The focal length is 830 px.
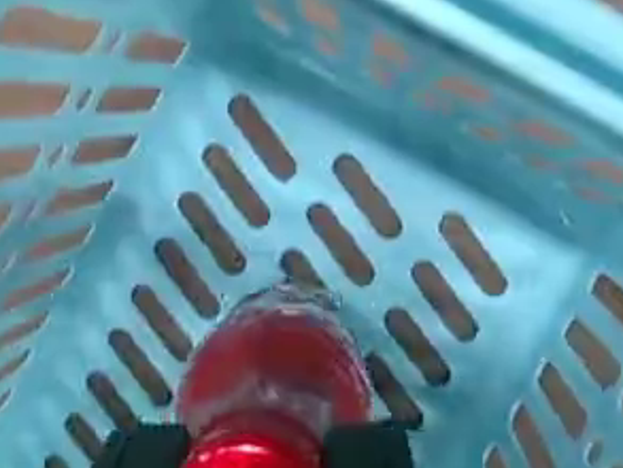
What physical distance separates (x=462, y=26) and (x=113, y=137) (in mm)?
185

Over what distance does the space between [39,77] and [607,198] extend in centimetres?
17.0

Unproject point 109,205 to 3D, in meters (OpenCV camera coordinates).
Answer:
(-0.080, -0.012, 0.327)

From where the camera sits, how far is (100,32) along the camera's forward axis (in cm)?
22.2

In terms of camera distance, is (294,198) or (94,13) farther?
(294,198)

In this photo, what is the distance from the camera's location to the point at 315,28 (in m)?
0.230

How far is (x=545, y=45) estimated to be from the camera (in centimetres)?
13.8

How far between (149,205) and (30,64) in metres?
0.138

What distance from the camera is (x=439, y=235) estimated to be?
1.063 ft

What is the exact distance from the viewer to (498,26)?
5.45 inches

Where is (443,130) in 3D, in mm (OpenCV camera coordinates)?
(49, -39, 306)

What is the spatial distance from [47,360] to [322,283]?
0.119 metres

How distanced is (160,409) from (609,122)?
0.849ft

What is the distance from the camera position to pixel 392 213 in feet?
1.062

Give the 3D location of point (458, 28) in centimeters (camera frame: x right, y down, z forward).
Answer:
(2.5, -3.5, 13.7)

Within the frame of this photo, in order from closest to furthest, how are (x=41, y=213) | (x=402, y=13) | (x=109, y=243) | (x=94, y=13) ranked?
(x=402, y=13) < (x=94, y=13) < (x=41, y=213) < (x=109, y=243)

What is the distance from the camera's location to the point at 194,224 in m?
0.332

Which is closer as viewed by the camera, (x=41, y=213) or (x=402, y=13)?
(x=402, y=13)

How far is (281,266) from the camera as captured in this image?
332 mm

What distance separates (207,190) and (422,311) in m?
0.099

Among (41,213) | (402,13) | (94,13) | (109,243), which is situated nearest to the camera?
(402,13)

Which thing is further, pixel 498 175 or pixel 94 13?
pixel 498 175

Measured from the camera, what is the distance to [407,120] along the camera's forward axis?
31.0 cm
